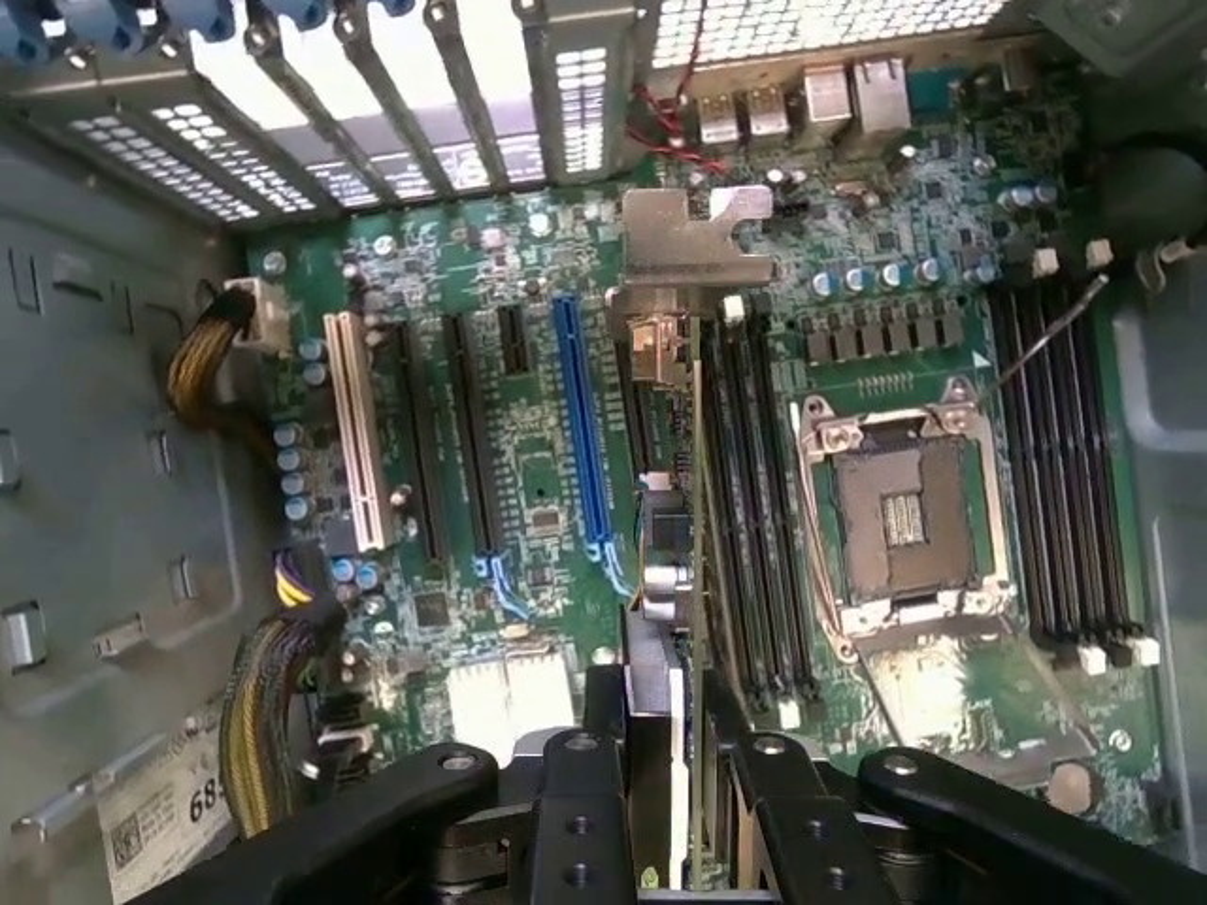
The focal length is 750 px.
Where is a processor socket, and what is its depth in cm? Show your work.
Location: (906, 498)
Opposite edges: (890, 412), (919, 623)
Size in pixels = sqrt((919 - 890)**2 + (623 - 412)**2) = 213 px
Actual size ~ 8.0 cm
Depth = focal length * actual size / size in pixels = 750 * 8.0 / 213 = 28.2 cm
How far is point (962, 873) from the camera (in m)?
0.090
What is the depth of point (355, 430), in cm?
26.7
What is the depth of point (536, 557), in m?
0.280
